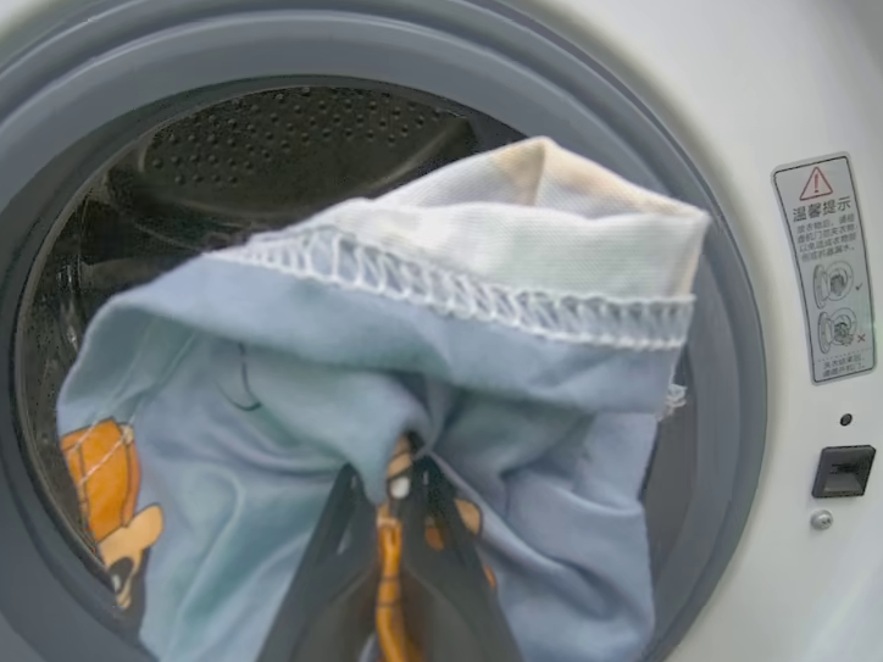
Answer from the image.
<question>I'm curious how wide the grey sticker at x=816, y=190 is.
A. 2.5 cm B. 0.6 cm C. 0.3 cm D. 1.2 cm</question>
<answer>A</answer>
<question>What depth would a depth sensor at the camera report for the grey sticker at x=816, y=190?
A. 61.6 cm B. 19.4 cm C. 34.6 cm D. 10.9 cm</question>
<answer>B</answer>
